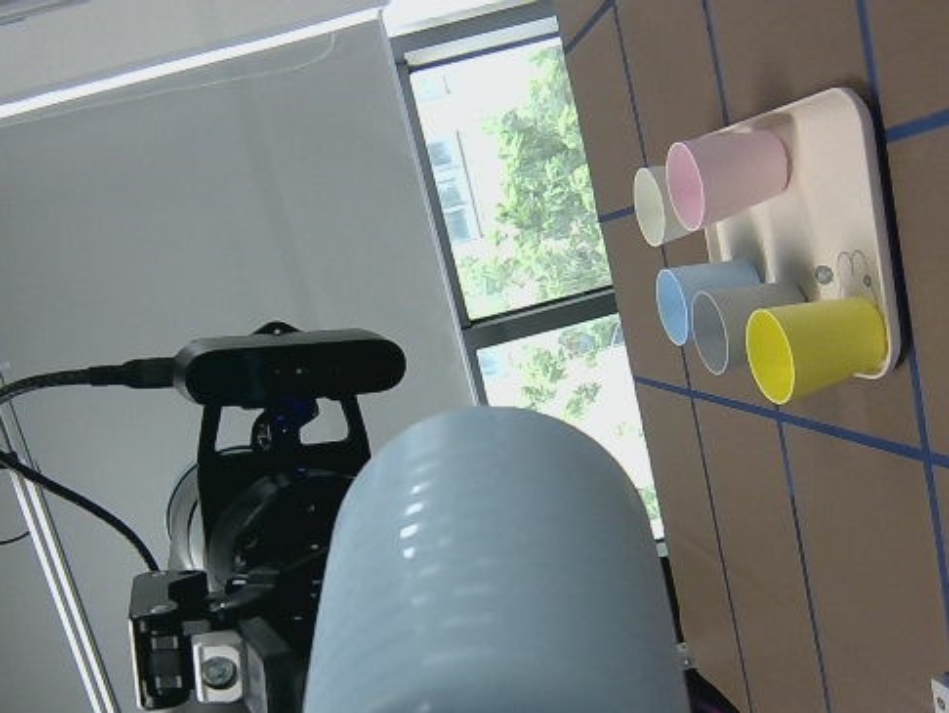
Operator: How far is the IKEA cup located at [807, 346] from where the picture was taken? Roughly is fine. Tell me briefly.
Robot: The camera is 68 centimeters from the IKEA cup located at [807, 346].
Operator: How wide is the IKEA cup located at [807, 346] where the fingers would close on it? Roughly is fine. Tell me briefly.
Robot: Something like 6 centimeters.
